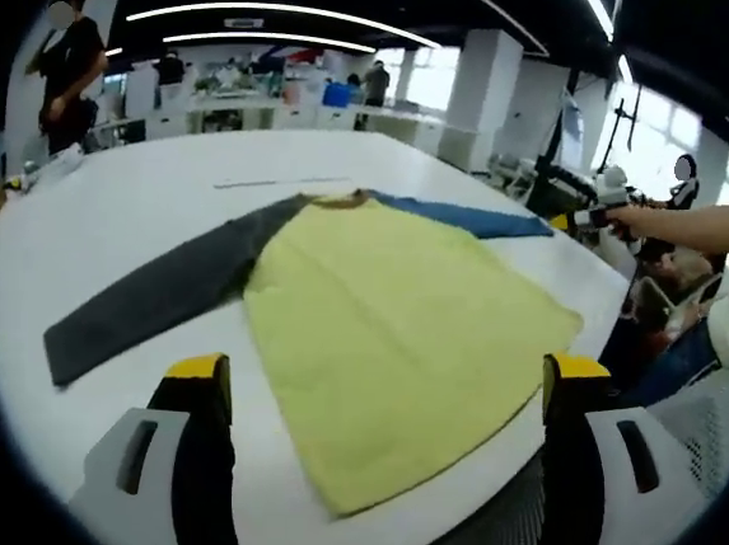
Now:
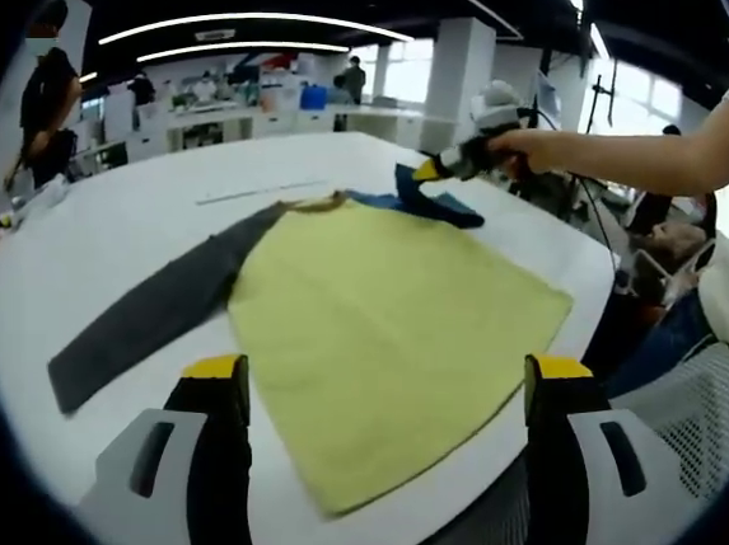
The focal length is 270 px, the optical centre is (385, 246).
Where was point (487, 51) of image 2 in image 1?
[513, 65]
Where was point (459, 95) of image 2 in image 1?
[482, 107]
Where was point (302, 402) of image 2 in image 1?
[314, 398]
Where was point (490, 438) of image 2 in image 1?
[497, 448]
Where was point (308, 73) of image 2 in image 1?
[333, 70]
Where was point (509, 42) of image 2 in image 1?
[536, 58]
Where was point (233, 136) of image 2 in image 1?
[253, 125]
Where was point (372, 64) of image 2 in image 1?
[397, 67]
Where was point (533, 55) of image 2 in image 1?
[559, 73]
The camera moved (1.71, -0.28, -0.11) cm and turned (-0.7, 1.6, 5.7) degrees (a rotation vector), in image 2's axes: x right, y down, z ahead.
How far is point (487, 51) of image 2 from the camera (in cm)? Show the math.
Match in image 1: (513, 65)
Lens distortion: too large to triangulate
Depth ~ 330.7 cm
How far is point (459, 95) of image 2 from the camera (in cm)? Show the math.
Match in image 1: (482, 107)
Lens distortion: too large to triangulate
Depth ~ 350.7 cm
